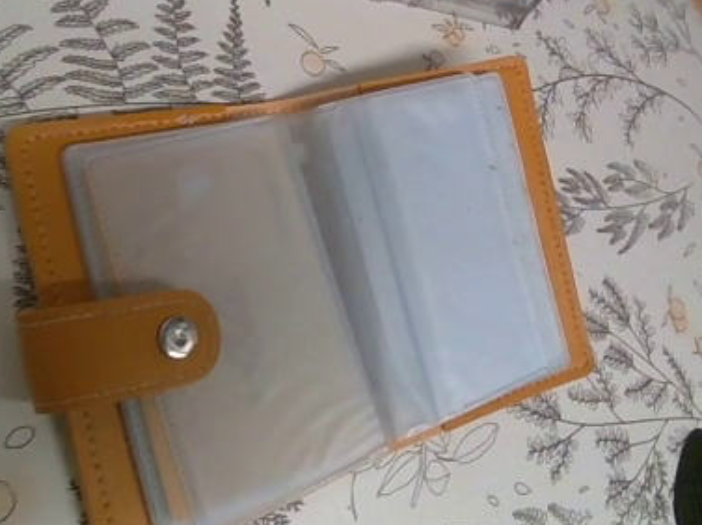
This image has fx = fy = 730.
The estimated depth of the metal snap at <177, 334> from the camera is 161 millimetres.
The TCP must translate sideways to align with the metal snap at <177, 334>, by 31 millimetres left.
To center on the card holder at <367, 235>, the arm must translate right.
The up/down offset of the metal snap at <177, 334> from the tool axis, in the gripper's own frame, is 24 millimetres down.
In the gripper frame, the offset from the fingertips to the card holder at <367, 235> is 14 millimetres right, 24 millimetres down and 109 millimetres forward.
